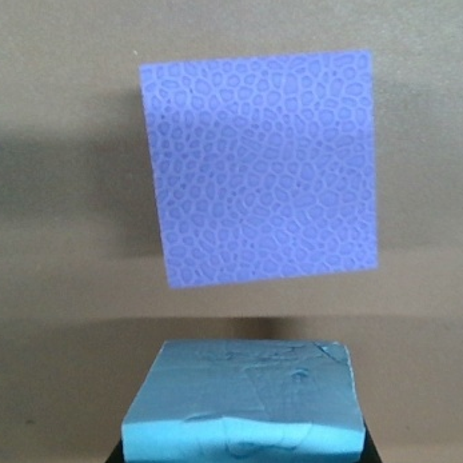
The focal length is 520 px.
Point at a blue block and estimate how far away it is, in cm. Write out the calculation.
Position in the image: (243, 430)
Edges: (124, 456), (359, 456)
Apparent size = 359 - 124 = 235 px
Real size ≈ 5.6 cm
Distance = focal length · real size / apparent size = 520 · 5.6 / 235 = 12.4 cm
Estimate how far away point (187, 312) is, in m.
0.21
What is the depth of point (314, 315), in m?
0.21
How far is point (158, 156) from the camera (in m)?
0.13
